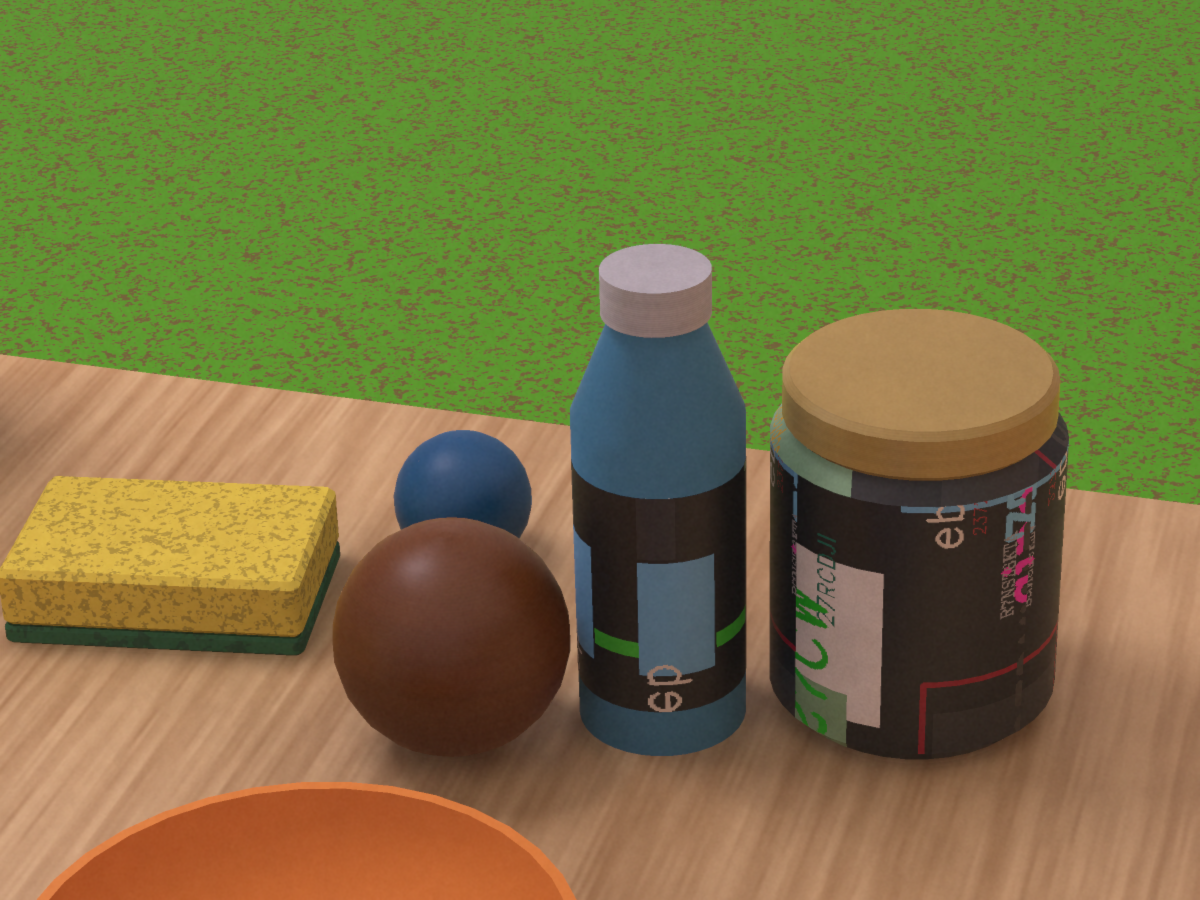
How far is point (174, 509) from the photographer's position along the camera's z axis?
92.2cm

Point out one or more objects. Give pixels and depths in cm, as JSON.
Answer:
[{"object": "jar", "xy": [916, 532], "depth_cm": 79.8}, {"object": "sponge", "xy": [171, 565], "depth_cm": 89.3}]

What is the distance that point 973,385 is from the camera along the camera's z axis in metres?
0.810

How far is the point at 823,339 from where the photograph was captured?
32.89 inches

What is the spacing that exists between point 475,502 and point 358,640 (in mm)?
103

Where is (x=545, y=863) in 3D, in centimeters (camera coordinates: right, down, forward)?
(-1.4, 10.3, 74.7)

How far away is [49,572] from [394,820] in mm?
171

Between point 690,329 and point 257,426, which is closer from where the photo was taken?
point 690,329

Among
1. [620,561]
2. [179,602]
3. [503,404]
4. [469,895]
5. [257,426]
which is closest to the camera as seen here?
[469,895]

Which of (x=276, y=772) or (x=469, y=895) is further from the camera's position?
(x=276, y=772)

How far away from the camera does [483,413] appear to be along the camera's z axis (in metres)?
2.484

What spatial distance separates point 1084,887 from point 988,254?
196.8 centimetres

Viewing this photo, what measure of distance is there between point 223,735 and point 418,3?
2.516 meters

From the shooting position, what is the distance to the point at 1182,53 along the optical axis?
3.127 meters

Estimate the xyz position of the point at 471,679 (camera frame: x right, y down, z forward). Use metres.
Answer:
(-0.035, 0.062, 0.809)

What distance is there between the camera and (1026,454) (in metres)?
0.801

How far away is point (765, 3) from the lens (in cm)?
328.1

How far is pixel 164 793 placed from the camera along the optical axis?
836 millimetres
